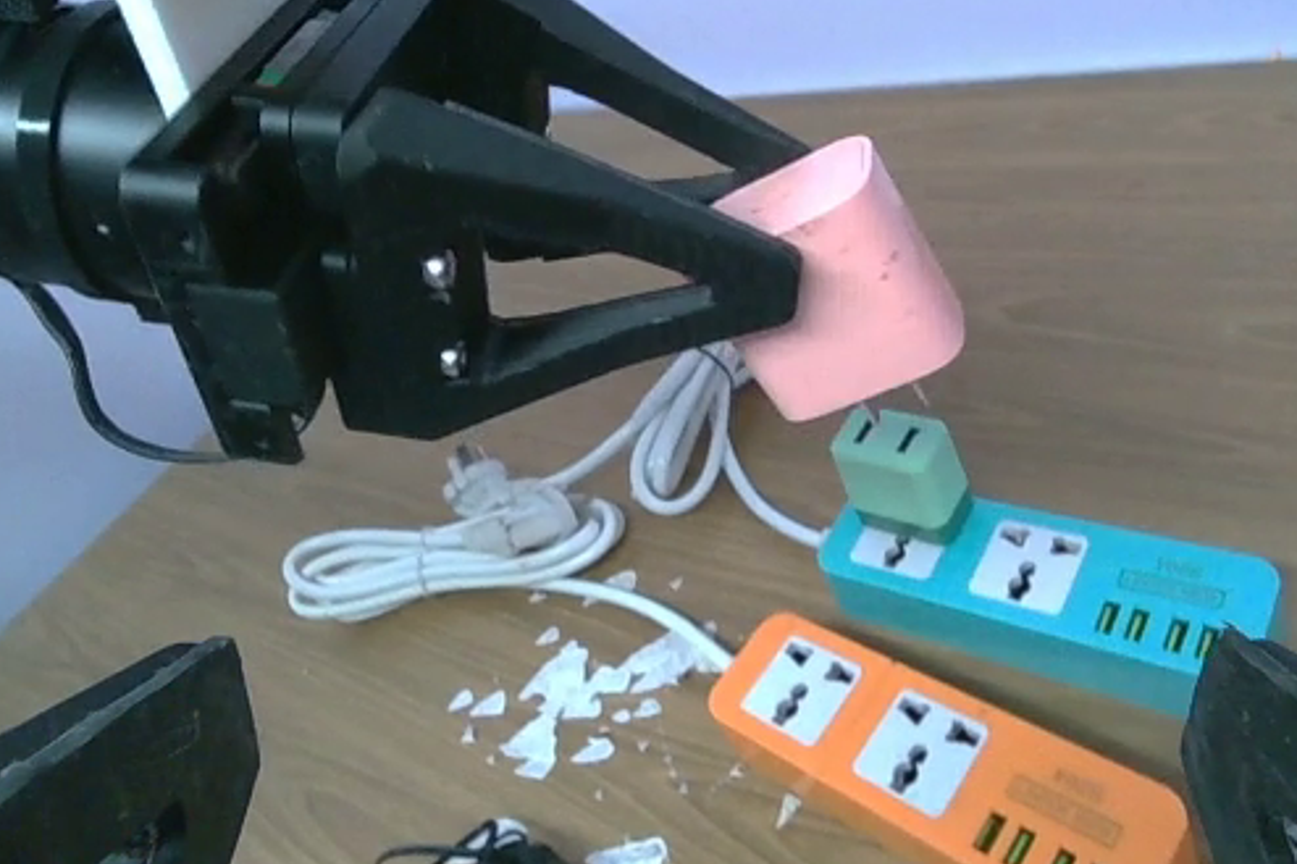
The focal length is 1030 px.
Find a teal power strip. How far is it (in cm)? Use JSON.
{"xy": [1077, 602], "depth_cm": 34.6}
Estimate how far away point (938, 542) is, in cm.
38.1
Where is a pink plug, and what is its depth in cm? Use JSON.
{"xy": [880, 319], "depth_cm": 19.5}
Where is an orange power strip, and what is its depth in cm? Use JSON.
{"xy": [1062, 839], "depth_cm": 29.1}
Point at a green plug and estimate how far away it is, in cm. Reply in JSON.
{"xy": [899, 463], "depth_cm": 36.3}
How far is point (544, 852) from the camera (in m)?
0.350
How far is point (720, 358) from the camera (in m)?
0.526
